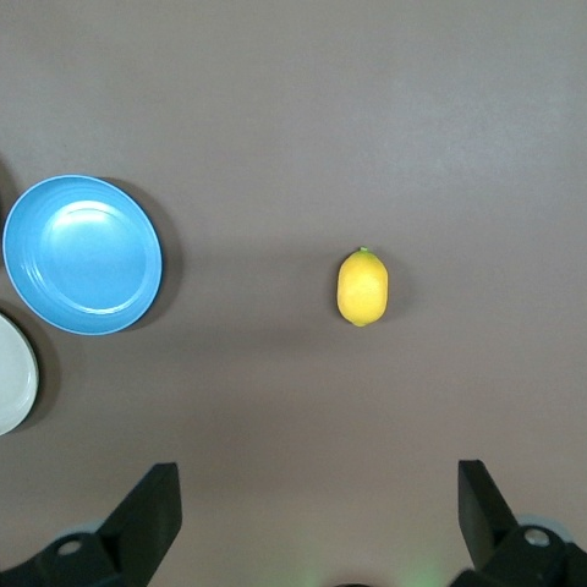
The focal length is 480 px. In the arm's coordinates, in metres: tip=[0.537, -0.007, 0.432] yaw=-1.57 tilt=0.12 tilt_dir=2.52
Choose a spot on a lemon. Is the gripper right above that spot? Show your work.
Lemon: at (361, 287)
Spot straight below the gripper: (361, 277)
Error right in the picture ≈ 0.000 m
Error up in the picture ≈ -0.011 m
Picture right, in the arm's axes = (cos(yaw), sin(yaw)) = (cos(-1.57), sin(-1.57)) = (0.001, -1.000)
Picture up, in the arm's axes = (-sin(yaw), cos(yaw)) = (1.000, 0.001)
Move = error right × picture right + error up × picture up = 0.000 × (0.001, -1.000) + (-0.011) × (1.000, 0.001) = (-0.011, 0.000) m
New position = tip + move = (0.537, -0.007) + (-0.011, 0.000) = (0.526, -0.007) m
Length of the move = √((-0.011)² + 0.000²) = 0.011 m
Lined up (within 0.02 m)? 0.011 < 0.02, so yes
